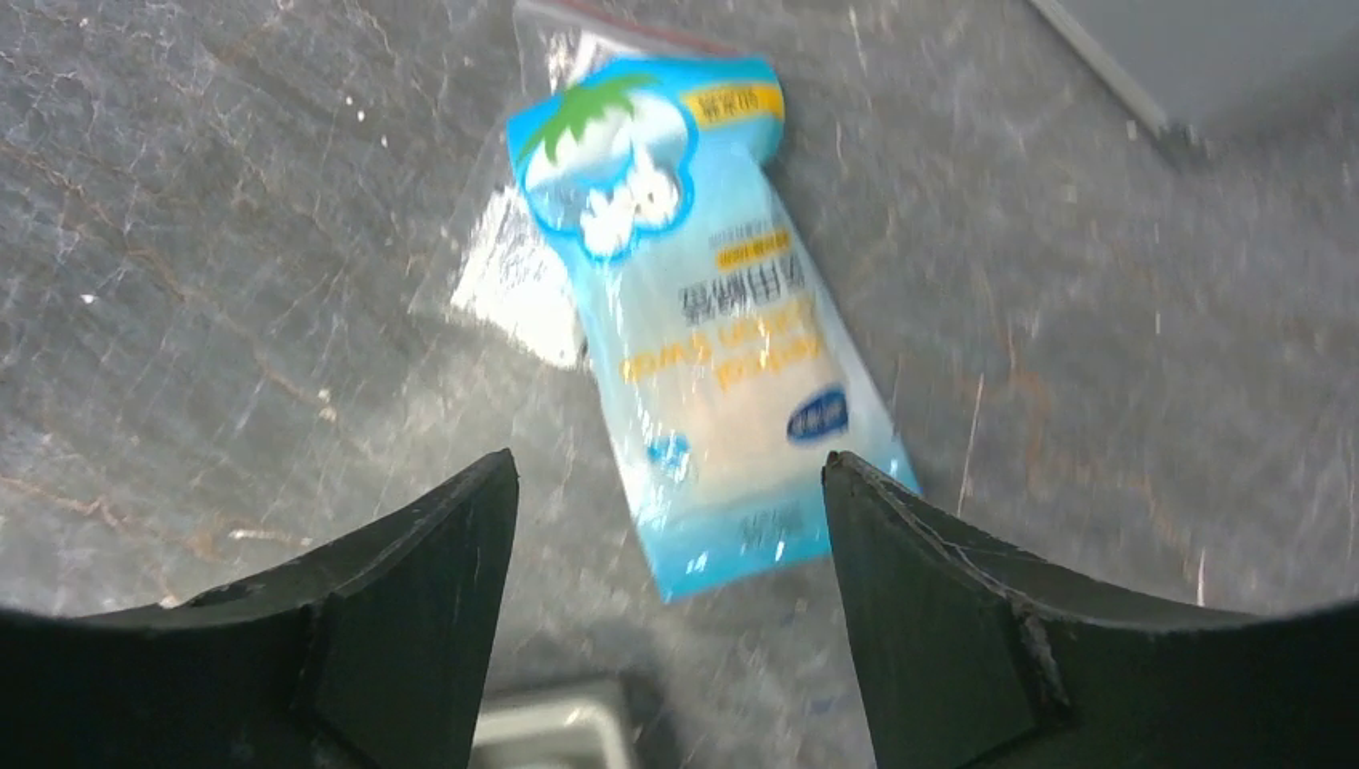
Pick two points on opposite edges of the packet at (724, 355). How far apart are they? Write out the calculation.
Physical span ≈ 17.5 cm
Edges: (622, 58), (795, 560)
Span in the image = √((795 - 622)² + (560 - 58)²) = 531 px
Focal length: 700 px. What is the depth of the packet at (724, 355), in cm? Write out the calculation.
Distance from the camera = focal length × physical span / span in the image = 700 × 17.5 / 531 = 23.1 cm
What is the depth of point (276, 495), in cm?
26.1
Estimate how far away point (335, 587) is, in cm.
7.7
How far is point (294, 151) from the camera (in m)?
0.257
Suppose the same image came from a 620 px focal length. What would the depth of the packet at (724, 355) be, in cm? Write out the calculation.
Distance from the camera = focal length × physical span / span in the image = 620 × 17.5 / 531 = 20.4 cm
